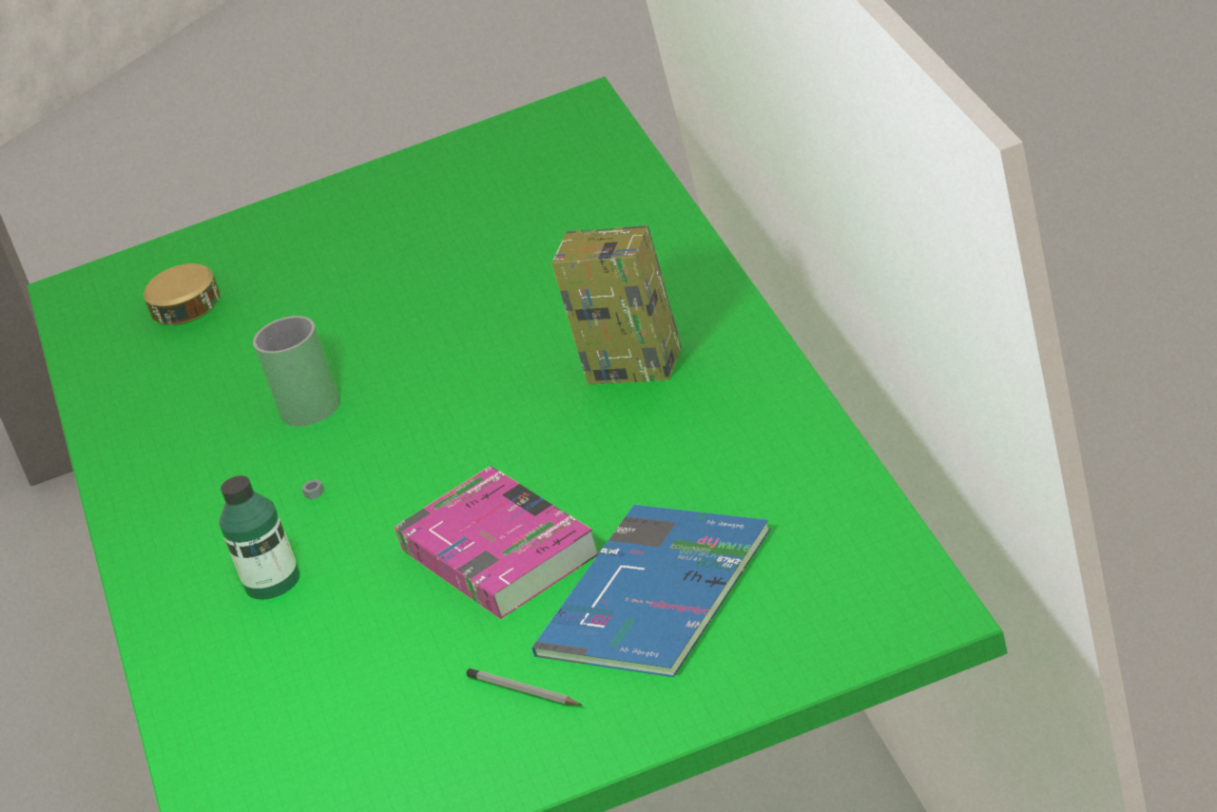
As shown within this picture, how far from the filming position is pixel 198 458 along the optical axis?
3.135 m

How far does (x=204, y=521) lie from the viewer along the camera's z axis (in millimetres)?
3032

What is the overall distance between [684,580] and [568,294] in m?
0.405

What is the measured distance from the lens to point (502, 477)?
2.911 metres

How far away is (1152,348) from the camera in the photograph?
4505mm

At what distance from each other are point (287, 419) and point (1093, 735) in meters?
0.950

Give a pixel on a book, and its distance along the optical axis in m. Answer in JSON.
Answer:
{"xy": [652, 589], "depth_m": 2.732}

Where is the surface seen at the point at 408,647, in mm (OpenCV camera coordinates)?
(-191, 231, 2770)

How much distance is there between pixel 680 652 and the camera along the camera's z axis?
2646mm

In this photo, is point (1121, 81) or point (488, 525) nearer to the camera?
point (488, 525)

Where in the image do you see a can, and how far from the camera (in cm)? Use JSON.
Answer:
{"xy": [182, 294], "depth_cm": 336.8}

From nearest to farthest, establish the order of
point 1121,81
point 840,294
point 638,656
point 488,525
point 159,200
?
point 638,656
point 488,525
point 840,294
point 1121,81
point 159,200

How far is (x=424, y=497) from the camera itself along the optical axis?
9.745 feet

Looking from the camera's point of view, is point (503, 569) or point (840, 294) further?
point (840, 294)

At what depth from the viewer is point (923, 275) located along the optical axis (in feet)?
8.941

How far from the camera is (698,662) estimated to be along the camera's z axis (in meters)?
2.648

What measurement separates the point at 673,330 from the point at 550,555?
377 millimetres

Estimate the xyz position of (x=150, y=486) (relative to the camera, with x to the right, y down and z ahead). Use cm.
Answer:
(-49.2, 8.6, 311.2)

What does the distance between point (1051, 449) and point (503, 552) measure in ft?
1.902
